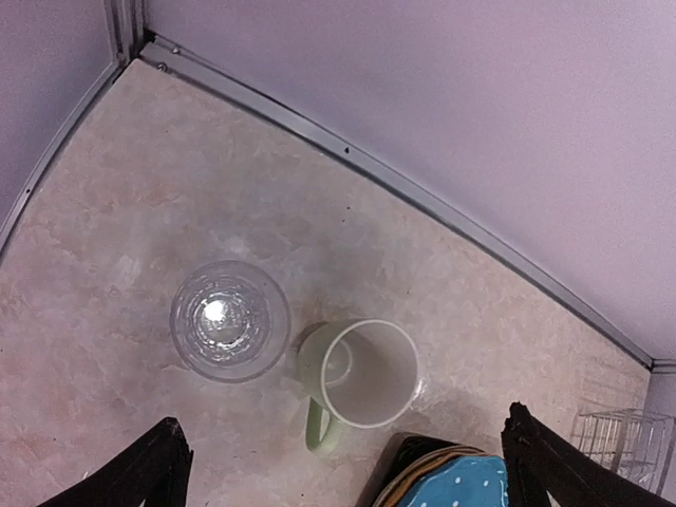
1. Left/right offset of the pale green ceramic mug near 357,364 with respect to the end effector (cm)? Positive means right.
1.8
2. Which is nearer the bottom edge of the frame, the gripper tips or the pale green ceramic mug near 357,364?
the gripper tips
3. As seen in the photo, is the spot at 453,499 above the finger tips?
no
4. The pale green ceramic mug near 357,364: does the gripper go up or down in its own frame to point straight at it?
down
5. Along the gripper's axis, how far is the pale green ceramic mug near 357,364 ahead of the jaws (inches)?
8.1
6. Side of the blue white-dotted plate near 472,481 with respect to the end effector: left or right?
right
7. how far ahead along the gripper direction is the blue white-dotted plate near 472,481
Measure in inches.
5.0
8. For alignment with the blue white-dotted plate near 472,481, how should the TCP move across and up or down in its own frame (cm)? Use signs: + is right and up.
(14.2, -27.7)
